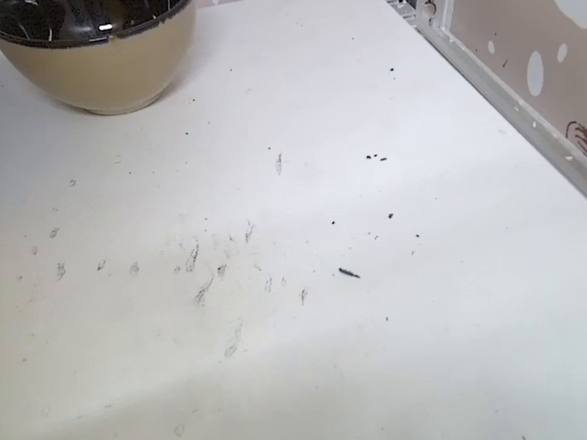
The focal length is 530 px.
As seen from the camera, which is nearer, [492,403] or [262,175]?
[492,403]

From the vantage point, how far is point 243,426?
7.63 inches

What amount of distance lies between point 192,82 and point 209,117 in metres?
0.04

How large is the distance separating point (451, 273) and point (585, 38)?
8.03 inches

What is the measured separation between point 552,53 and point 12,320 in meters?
0.36

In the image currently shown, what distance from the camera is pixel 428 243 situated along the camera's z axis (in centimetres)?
25.1

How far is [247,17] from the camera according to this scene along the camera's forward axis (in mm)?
413

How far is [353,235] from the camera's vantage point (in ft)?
0.84

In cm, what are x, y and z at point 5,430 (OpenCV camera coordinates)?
(-10.3, 7.1, 19.6)

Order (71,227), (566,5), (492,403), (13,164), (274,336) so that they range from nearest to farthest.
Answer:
(492,403) → (274,336) → (71,227) → (13,164) → (566,5)

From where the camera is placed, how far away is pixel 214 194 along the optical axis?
280 mm

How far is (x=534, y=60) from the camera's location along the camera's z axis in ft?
1.26

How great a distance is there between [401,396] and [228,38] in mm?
280

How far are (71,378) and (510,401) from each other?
168 millimetres

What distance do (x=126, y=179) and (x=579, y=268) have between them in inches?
9.06

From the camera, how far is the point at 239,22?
408 mm

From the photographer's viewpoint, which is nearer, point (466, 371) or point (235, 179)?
point (466, 371)

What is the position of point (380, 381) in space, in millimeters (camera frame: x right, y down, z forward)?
(35, 59, 204)

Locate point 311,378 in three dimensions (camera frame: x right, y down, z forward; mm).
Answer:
(8, 58, 206)

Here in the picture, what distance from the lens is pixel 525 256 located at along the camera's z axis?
243 millimetres

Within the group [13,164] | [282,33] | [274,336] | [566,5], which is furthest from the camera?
[282,33]

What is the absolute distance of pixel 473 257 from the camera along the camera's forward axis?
0.802ft

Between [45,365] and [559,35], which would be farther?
[559,35]
